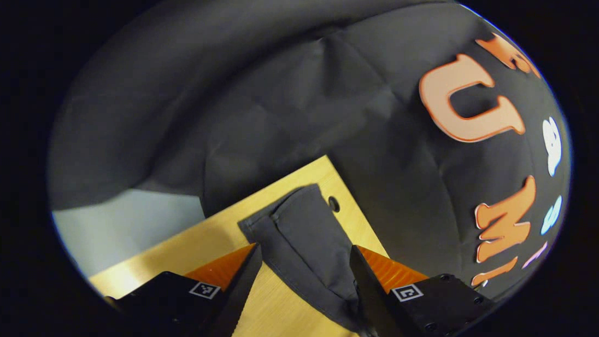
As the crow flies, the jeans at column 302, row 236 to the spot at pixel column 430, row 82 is 0.635 meters.
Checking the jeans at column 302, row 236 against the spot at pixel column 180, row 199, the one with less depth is the jeans at column 302, row 236.
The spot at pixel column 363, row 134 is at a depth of 0.568 meters.
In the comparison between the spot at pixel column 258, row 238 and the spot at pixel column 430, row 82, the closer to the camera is the spot at pixel column 258, row 238.
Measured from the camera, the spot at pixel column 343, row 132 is 0.604 meters away.
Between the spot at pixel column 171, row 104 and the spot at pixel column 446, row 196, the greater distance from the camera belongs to the spot at pixel column 446, row 196.
